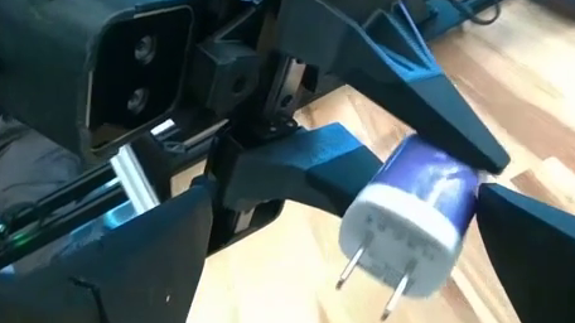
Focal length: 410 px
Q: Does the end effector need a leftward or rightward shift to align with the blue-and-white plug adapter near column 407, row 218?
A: right
